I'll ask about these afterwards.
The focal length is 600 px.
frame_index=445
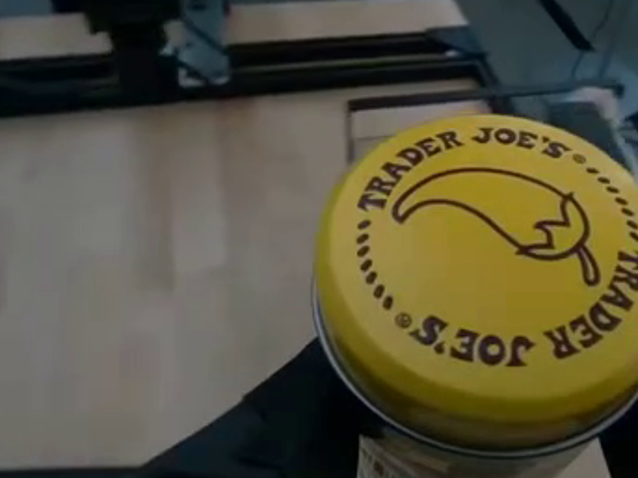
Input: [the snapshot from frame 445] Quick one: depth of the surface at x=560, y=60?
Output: 207.0 centimetres
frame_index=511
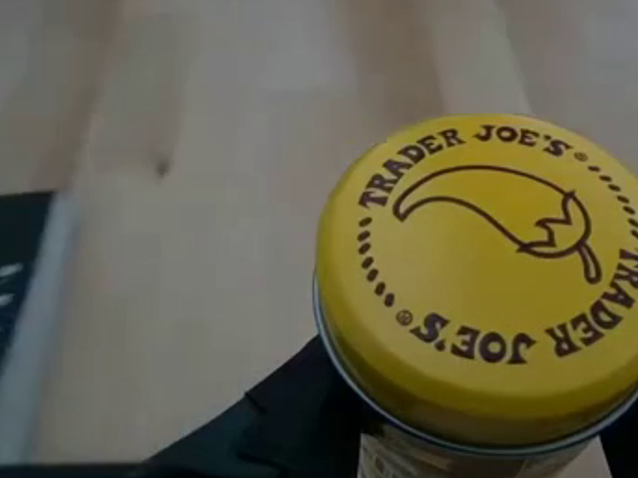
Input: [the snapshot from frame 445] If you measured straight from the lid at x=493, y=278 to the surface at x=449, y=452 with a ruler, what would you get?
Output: 2.2 centimetres
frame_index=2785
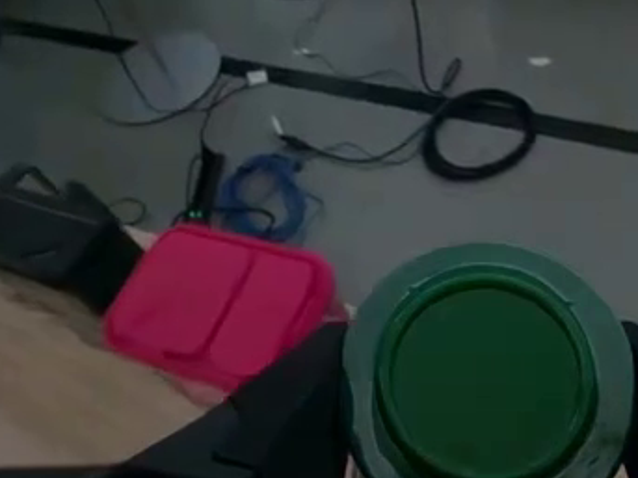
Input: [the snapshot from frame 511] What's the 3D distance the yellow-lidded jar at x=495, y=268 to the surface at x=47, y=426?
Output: 20.1 centimetres
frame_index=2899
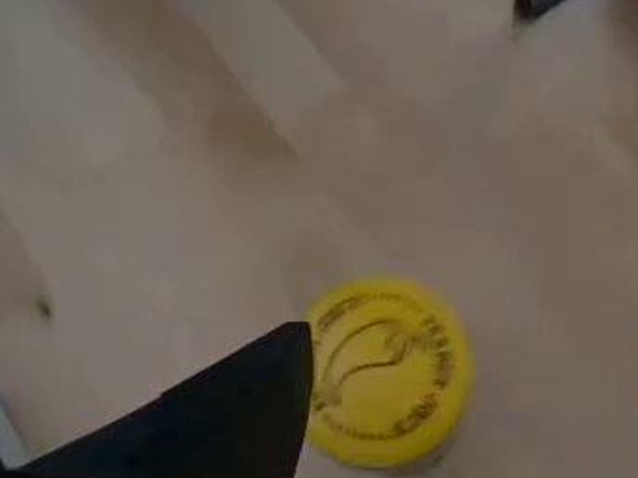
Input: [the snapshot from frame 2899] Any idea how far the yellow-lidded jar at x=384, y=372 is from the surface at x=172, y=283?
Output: 17.1 centimetres
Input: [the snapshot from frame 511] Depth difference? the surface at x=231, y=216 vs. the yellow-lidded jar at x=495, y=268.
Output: 20.4 centimetres
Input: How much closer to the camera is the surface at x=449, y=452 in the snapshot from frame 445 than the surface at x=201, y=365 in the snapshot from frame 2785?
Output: 11.0 centimetres
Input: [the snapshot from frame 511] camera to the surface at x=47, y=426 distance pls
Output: 22.6 centimetres
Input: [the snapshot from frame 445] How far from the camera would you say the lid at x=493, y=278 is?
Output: 7.1 centimetres
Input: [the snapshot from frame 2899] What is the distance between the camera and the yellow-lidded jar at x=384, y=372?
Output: 14.8 centimetres
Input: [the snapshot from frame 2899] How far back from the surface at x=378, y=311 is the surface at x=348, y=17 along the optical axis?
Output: 18.7 centimetres
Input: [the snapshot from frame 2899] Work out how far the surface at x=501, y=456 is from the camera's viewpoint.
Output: 23.6 centimetres
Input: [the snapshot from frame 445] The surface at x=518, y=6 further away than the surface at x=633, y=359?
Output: Yes
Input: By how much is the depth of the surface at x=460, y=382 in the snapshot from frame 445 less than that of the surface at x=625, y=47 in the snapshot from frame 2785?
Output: 148.4 centimetres
